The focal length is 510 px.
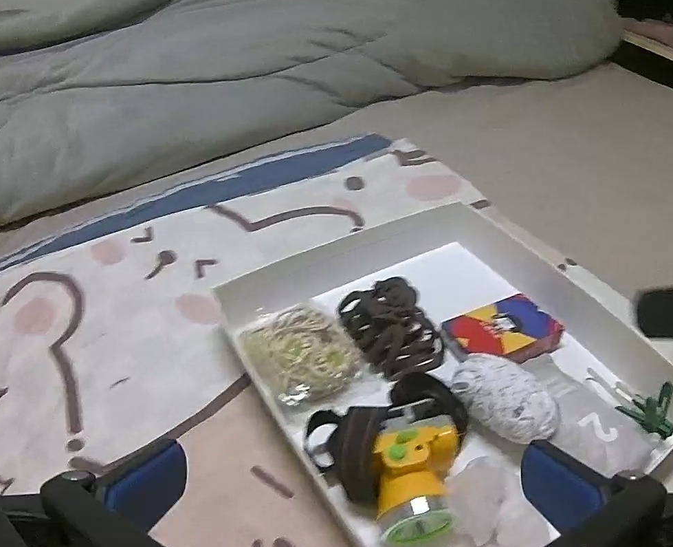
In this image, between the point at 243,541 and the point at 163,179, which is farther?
the point at 163,179

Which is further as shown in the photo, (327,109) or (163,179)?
(327,109)

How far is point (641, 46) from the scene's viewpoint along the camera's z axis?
1.067 metres

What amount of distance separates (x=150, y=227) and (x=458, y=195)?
35.0 centimetres

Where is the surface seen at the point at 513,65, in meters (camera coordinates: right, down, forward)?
(0.353, -0.431, 0.946)

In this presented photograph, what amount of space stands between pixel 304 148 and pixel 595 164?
44.5 centimetres

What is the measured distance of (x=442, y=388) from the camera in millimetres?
360

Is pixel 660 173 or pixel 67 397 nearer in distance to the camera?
pixel 67 397

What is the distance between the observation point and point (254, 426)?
371mm

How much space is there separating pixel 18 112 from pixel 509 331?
714mm

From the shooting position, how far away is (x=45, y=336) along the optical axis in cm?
43.5

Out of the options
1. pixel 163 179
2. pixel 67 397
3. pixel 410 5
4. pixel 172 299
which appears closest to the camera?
pixel 67 397

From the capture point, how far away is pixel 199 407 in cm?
38.5

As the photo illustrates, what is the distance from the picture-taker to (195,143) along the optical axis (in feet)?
2.300

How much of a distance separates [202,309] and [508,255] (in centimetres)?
29.6

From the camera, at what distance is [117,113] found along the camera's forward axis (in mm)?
661

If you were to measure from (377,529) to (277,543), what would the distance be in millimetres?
65

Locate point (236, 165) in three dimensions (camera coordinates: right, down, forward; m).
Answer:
(-0.141, -0.153, 0.706)

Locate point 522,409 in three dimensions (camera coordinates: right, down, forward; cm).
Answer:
(12.4, 8.8, 31.7)

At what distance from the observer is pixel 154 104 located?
0.683 metres

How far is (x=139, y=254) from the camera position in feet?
1.678

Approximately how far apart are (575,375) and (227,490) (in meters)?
0.291

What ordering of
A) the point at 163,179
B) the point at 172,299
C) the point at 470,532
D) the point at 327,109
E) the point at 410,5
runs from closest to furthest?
the point at 470,532 → the point at 172,299 → the point at 163,179 → the point at 327,109 → the point at 410,5
